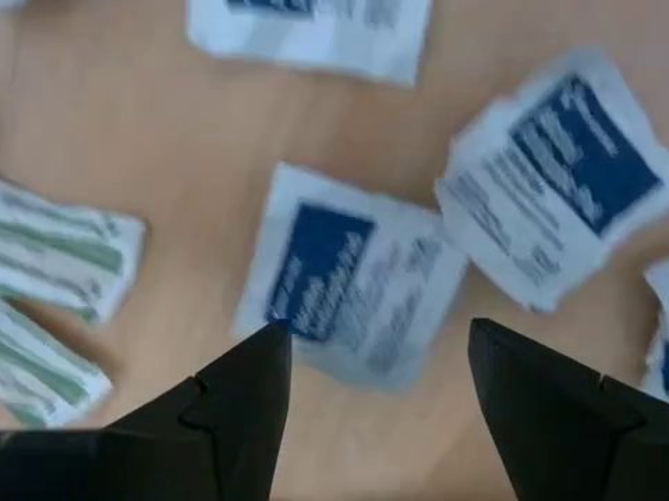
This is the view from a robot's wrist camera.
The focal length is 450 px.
Is the separation between pixel [404, 338] and the camera under 5 cm?
(A) No
(B) Yes
A
Is pixel [131, 420] nearer to the point the photo was taken from than pixel [540, 188]?
(A) Yes
(B) No
A
How long would a straight line from pixel [351, 422] to pixel [365, 326] be?
(A) 1.6 cm
(B) 3.2 cm
B
Would you say pixel [435, 408] lies more than 30 cm from where the camera is?
(A) No
(B) Yes
A
Report the depth value at pixel [365, 326].
(A) 11.4 cm
(B) 18.5 cm
A
Estimate how far from the lens pixel [351, 422] is.
(A) 3.3 cm
(B) 12.6 cm
(C) 6.5 cm
B
